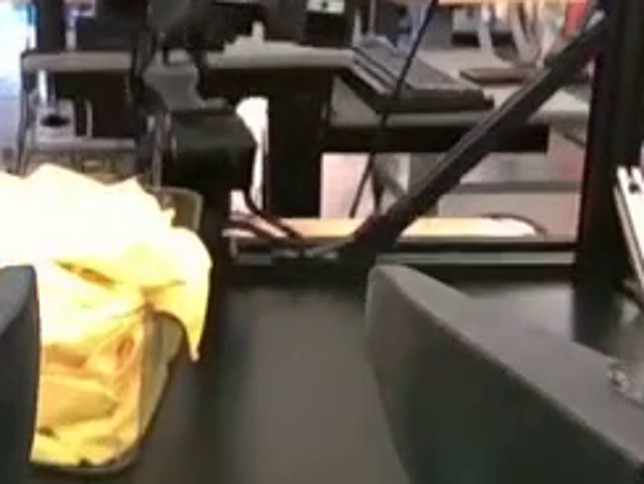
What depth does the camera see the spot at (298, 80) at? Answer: 114.6 cm
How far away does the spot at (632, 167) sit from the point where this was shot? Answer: 79.5 cm
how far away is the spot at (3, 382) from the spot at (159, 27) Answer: 52.1 cm
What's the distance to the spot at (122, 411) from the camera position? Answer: 49.1 cm
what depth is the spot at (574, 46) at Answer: 76.1 cm
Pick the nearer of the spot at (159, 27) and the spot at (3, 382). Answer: the spot at (3, 382)
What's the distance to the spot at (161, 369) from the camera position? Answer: 56.2 cm
